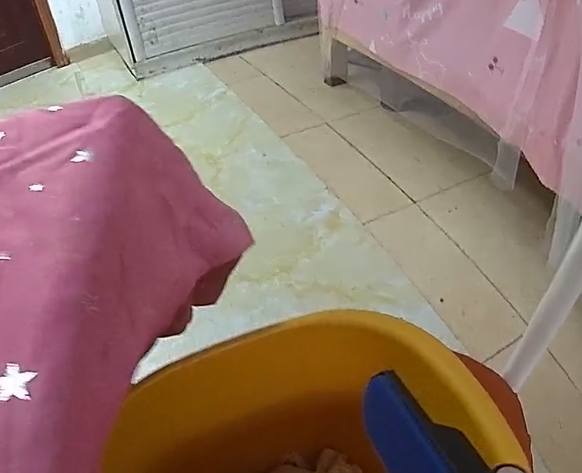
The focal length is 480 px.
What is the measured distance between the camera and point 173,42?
2.048m

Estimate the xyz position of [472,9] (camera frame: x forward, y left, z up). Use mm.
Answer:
(1128, -535, 603)

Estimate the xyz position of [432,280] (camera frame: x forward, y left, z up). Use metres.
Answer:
(1.156, -0.362, -0.105)

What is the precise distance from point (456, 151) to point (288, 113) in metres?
0.641

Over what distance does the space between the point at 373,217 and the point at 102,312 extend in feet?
3.926

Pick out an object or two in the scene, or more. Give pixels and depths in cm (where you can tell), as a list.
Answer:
- red-brown stool (493, 387)
- yellow bin (239, 417): 31.8 cm

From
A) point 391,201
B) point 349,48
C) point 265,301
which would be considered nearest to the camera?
point 265,301

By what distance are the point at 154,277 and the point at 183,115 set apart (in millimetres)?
1658

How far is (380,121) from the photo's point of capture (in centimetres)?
168.4

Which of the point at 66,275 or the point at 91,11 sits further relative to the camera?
the point at 91,11

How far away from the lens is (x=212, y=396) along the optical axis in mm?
287

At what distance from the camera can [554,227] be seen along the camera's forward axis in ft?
3.538

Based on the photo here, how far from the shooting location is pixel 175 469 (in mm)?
309

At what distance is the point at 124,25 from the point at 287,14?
84.7 centimetres

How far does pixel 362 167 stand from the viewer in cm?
148.9

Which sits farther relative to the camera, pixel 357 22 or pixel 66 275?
pixel 357 22

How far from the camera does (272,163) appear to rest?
1523 millimetres

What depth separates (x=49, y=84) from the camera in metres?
2.159
